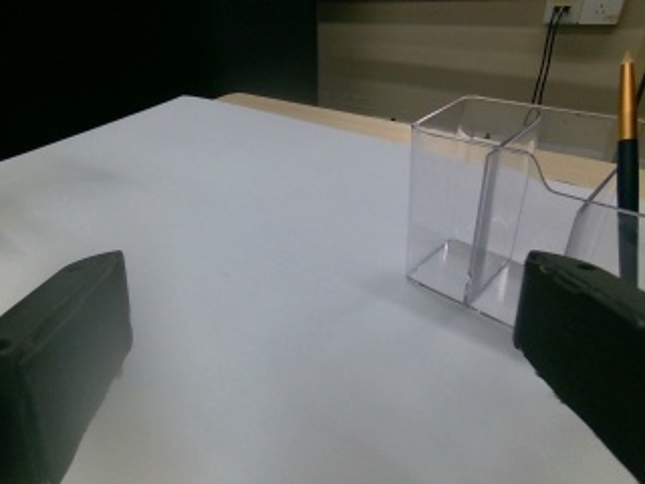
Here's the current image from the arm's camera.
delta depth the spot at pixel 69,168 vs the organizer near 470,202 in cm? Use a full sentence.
Along the optical axis, the spot at pixel 69,168 lies beyond the organizer near 470,202 by 24.9 cm.

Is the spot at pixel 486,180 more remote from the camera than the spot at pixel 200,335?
no

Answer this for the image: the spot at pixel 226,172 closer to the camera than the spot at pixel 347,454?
no

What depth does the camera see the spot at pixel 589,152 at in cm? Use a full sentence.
From the lens, the spot at pixel 589,152 is about 23.4 cm away.

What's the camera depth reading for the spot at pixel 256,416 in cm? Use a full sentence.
Looking through the camera, the spot at pixel 256,416 is about 20.8 cm away.

